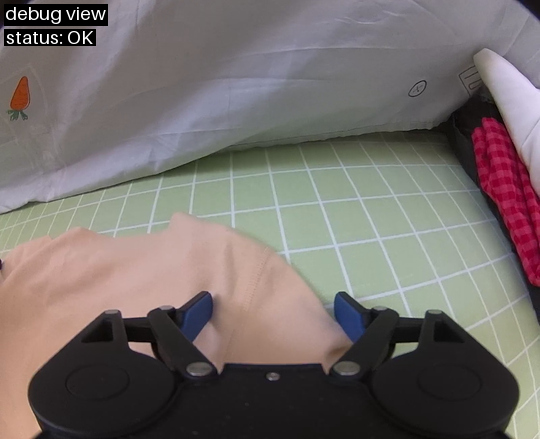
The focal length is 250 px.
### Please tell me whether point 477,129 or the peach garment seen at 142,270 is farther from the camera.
Point 477,129 lies farther out.

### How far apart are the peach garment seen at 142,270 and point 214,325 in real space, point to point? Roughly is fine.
Approximately 7 cm.

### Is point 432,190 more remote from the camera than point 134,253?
Yes

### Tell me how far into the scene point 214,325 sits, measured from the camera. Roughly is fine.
13 cm.

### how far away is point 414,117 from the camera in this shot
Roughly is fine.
Approximately 23 cm.

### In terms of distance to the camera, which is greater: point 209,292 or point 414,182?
Point 414,182 is more distant.

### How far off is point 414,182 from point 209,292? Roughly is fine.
I get 22 cm.

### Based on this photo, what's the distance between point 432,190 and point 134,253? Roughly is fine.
It's about 28 cm.

